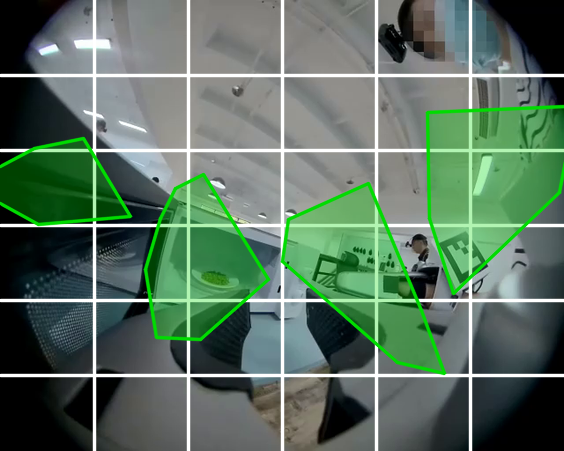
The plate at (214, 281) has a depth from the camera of 0.36 m.
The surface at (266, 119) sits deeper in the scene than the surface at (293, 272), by 2.35 m.
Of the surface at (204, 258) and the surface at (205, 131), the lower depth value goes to the surface at (204, 258).
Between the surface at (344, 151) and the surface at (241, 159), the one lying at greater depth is the surface at (241, 159).
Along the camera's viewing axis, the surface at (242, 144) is 3.64 m out.
